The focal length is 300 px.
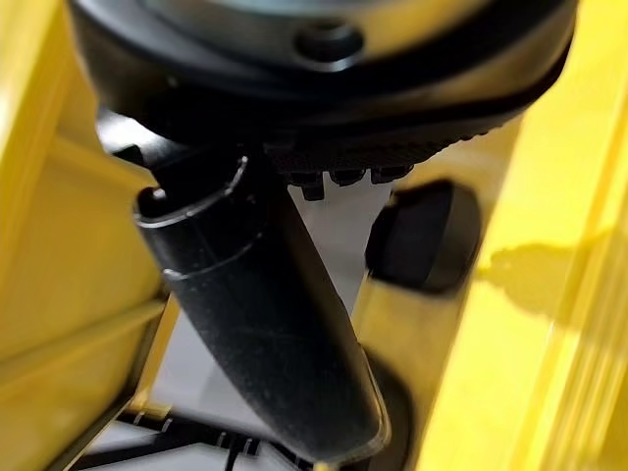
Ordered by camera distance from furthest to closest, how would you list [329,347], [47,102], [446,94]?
[47,102] → [329,347] → [446,94]

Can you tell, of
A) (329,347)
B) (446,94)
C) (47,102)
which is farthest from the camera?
(47,102)

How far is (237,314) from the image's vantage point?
0.063 meters

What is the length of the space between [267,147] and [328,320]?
4.2 cm

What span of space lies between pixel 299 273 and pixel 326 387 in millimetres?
32

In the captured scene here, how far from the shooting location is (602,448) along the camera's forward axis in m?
0.175

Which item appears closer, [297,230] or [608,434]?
[297,230]

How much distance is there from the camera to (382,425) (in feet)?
0.304

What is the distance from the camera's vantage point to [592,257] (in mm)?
196

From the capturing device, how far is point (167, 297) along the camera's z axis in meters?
0.536

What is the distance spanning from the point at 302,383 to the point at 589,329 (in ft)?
0.690

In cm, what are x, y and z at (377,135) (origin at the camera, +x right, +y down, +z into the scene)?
(1.3, -2.2, 6.0)

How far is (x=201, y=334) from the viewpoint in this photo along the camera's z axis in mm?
67

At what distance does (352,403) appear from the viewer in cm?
8.1

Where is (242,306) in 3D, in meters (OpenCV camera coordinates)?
(-0.015, 0.013, 0.063)

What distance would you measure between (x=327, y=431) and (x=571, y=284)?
0.214 m

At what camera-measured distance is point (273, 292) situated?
0.206ft

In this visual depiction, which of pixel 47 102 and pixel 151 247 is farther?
pixel 47 102

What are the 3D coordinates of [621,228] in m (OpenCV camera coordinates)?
(0.201, -0.010, 0.191)

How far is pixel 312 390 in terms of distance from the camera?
75 millimetres

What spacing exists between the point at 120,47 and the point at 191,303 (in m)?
0.046

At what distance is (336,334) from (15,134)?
0.217 metres
